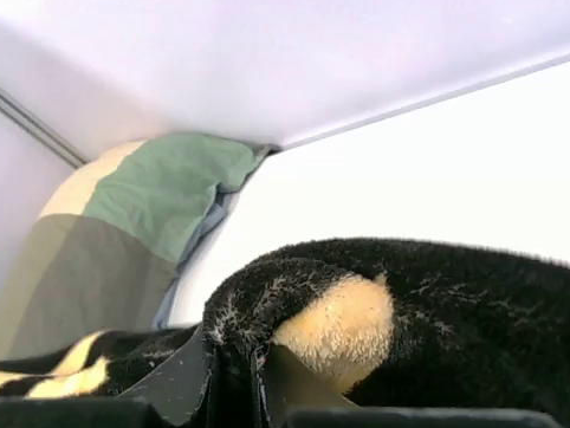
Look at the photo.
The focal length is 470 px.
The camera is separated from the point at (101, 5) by 716 mm.
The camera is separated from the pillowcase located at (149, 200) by 819 mm.
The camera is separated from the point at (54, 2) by 724 mm.
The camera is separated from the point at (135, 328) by 732 mm.
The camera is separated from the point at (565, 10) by 619 mm.
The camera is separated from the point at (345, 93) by 784 mm.
